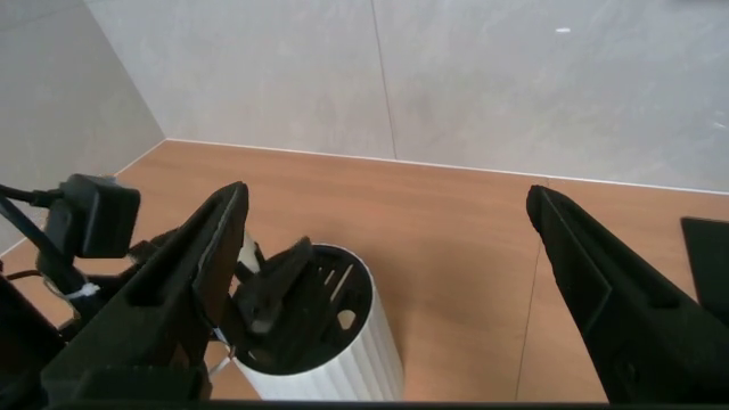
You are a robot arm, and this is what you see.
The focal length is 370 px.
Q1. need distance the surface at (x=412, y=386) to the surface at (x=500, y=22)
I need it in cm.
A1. 56 centimetres

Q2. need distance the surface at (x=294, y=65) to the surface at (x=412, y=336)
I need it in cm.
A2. 60 centimetres

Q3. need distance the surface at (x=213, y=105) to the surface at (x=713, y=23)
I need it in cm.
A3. 100 centimetres

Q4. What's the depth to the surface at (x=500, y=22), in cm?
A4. 59 centimetres

